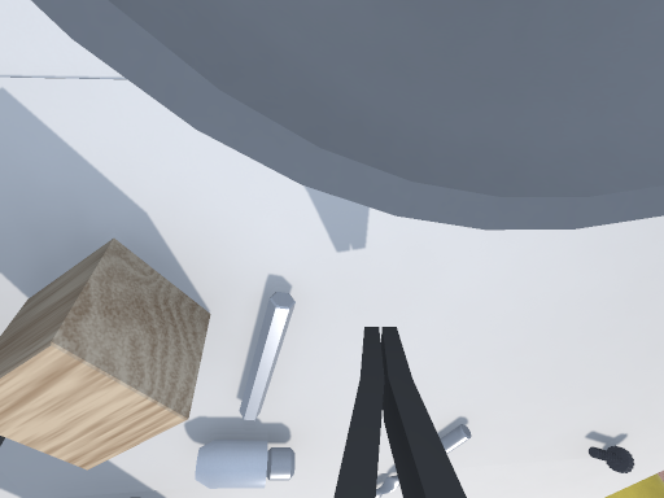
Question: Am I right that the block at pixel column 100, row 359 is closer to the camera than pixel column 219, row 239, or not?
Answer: Yes

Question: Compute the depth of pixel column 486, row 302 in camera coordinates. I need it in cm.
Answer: The camera is 16.1 cm from pixel column 486, row 302.

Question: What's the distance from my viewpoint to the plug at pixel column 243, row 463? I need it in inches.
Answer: It's 7.5 in away.

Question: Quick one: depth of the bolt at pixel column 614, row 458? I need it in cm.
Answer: Roughly 23.7 cm.

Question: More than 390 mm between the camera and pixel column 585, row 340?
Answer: No

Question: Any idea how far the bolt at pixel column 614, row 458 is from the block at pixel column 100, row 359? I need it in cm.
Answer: ~27.8 cm

